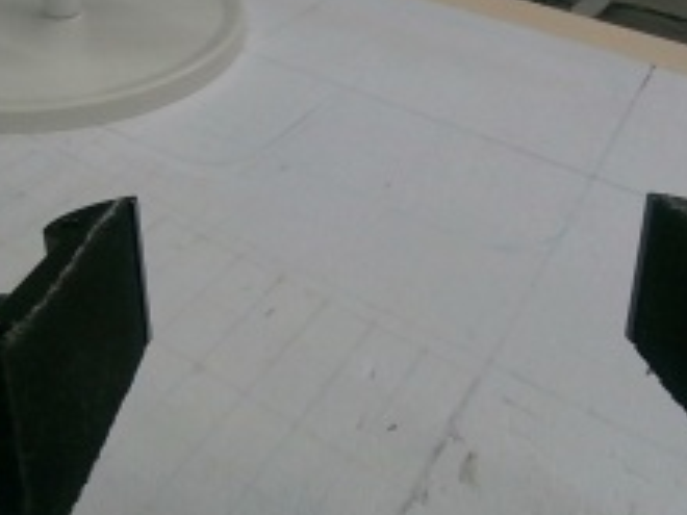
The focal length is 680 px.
[request] In this picture, how far from the camera is point 504,404? Measure in centimetres. Answer in JSON.
[reply] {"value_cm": 22.0}
[request] In this picture, how far from the camera is point 285,344? Measure in centimetres. Answer in JSON.
[reply] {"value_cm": 23.0}
[request] In this picture, how far from the camera is point 479,469? Measure in centimetres. Answer in JSON.
[reply] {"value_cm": 20.3}
[request] In this picture, how far from the camera is point 376,479? Measure in centimetres. Answer in JSON.
[reply] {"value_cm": 19.9}
[request] In this picture, how far from the camera is point 488,469? Measure in centimetres. Answer in JSON.
[reply] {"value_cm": 20.3}
